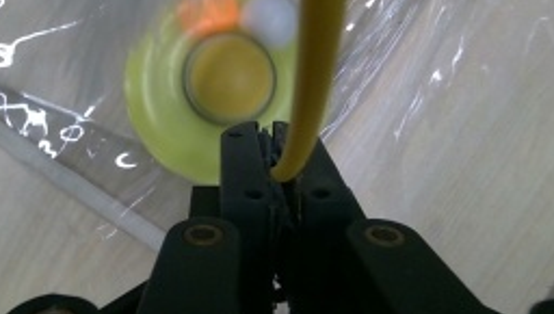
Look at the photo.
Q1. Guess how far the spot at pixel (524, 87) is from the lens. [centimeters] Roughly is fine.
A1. It's about 28 centimeters away.

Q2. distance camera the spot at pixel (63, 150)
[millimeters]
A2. About 233 millimeters.

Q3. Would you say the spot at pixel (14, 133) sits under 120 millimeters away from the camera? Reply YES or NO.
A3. NO.

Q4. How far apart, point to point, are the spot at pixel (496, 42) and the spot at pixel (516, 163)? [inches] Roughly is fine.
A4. Roughly 3 inches.

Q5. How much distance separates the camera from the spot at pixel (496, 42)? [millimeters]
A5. 274 millimeters from the camera.

